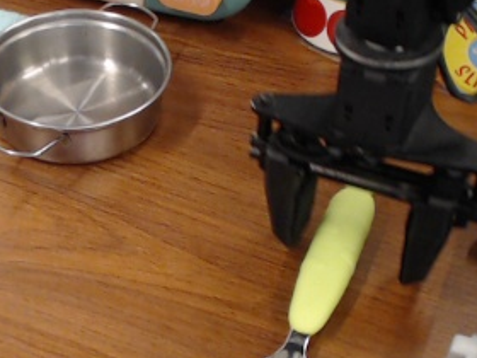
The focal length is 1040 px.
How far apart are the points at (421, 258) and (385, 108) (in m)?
0.072
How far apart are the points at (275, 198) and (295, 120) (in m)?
0.039
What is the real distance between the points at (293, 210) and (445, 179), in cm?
6.6
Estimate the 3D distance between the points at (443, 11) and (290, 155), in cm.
9.2
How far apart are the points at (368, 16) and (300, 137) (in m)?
0.072
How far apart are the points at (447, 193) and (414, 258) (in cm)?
3.5
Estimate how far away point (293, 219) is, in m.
0.449
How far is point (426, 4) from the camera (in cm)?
36.2
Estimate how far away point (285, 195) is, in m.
0.442
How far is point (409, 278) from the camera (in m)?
0.441
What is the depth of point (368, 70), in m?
0.376
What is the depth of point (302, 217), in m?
0.464
